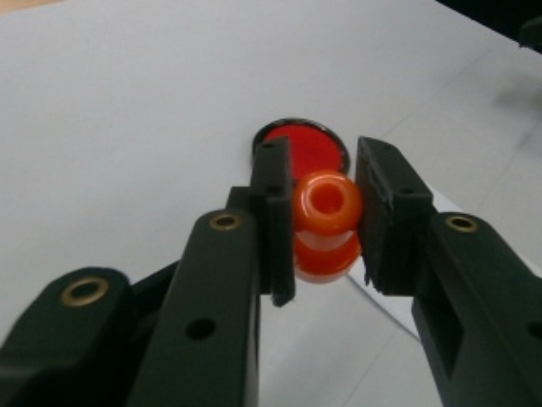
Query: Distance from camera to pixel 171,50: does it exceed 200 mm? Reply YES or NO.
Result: YES
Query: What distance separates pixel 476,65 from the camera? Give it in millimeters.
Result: 399
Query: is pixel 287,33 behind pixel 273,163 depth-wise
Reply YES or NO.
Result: YES
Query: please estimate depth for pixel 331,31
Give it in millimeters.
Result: 391
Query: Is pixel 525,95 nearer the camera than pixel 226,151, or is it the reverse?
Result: pixel 226,151
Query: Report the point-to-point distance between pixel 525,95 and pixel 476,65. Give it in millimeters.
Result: 63
